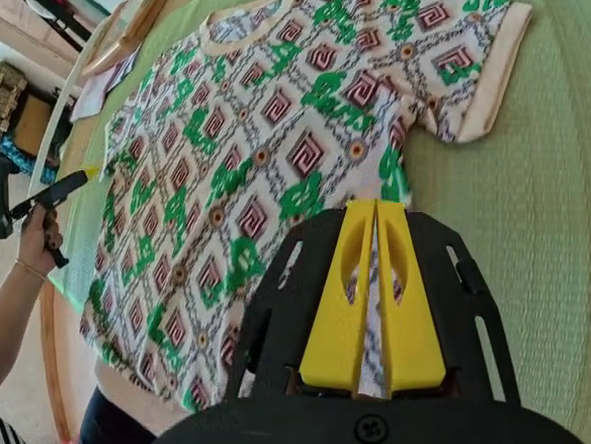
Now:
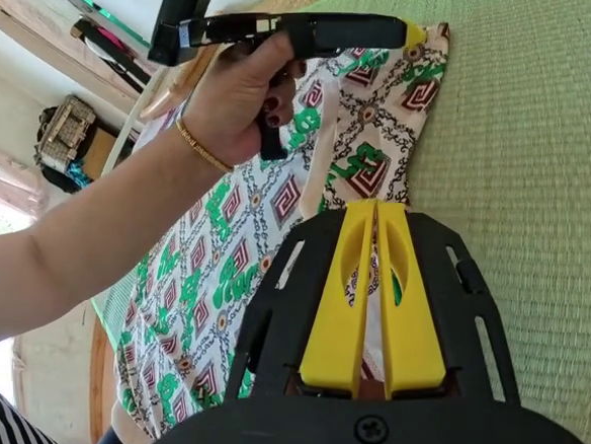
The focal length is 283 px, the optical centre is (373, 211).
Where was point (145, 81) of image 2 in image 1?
[85, 37]
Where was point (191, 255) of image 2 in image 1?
[171, 187]
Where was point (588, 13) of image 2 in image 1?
out of view
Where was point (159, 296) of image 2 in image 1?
[134, 236]
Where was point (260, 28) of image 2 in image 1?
moved
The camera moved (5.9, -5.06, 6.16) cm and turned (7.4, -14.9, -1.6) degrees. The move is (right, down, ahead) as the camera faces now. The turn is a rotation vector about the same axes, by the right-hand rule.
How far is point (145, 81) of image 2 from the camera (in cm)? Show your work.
Match in image 1: (85, 37)
Lens distortion: too large to triangulate
Estimated depth ~ 87.8 cm
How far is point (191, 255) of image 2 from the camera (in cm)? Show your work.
Match in image 1: (171, 187)
Lens distortion: too large to triangulate
Estimated depth ~ 32.4 cm
